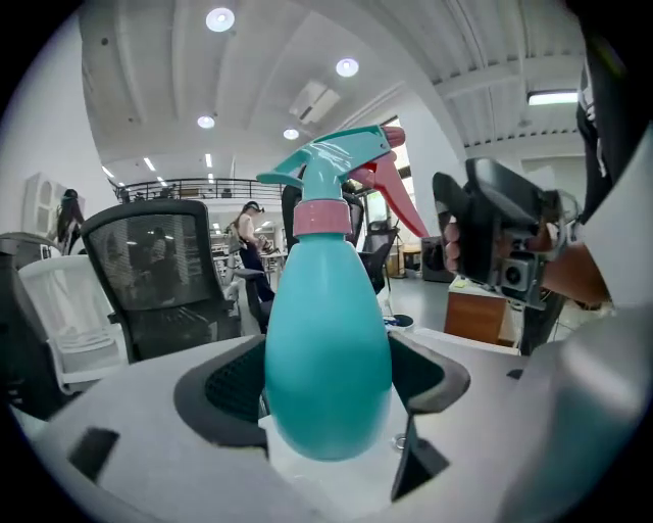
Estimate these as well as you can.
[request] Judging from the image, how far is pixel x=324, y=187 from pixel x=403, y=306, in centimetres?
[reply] 206.7 cm
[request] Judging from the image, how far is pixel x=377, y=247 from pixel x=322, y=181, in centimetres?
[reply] 157.9 cm
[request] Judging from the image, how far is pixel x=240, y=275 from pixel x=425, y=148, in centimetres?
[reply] 421.8 cm
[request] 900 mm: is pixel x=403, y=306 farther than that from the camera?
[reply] yes
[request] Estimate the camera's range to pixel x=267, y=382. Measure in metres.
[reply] 0.083 m
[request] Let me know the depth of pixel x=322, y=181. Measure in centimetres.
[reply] 10.1 cm
